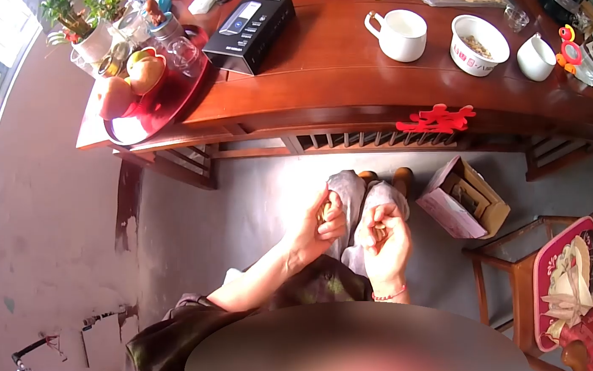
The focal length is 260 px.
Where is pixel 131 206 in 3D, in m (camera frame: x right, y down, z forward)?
(-0.907, 0.112, 1.217)

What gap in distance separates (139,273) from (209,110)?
116.7 cm

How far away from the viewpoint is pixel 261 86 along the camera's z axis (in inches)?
17.52

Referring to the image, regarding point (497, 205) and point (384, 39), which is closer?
point (384, 39)

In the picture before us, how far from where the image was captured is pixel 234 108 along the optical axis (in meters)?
0.444

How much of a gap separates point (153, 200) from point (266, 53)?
1120 mm

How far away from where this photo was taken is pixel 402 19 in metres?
0.340

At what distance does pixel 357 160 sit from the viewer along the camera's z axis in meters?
1.094

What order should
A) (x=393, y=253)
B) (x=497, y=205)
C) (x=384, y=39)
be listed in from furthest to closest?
(x=497, y=205) > (x=384, y=39) > (x=393, y=253)

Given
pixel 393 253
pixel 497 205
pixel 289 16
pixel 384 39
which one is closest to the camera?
pixel 393 253

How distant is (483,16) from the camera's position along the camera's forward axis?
380mm

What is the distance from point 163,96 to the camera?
51.2 cm

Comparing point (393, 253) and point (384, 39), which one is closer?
point (393, 253)

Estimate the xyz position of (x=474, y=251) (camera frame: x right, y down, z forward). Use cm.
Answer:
(75.4, 27.9, 88.7)

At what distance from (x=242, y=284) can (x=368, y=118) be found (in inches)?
19.88

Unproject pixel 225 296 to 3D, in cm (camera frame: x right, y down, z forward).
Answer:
(-11.7, 18.2, 38.9)

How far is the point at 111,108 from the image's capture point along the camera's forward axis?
0.379 meters

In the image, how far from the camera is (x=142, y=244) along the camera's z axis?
120.6cm

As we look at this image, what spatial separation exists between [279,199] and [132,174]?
842 millimetres

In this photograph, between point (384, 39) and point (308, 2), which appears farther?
point (308, 2)

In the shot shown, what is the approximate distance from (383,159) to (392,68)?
70.0cm

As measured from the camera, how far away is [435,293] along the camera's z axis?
931mm

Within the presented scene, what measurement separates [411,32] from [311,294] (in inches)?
17.65
